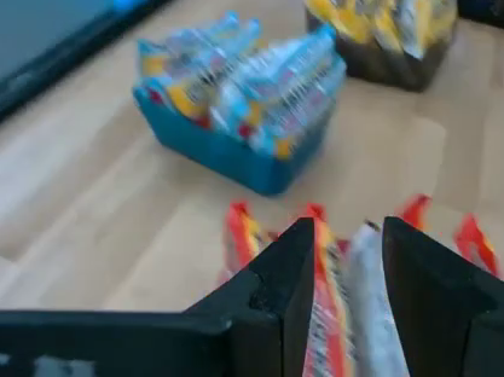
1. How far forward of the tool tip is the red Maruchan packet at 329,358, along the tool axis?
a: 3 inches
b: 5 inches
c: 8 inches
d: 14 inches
a: 3 inches
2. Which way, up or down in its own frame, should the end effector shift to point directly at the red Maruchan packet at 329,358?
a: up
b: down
b: down
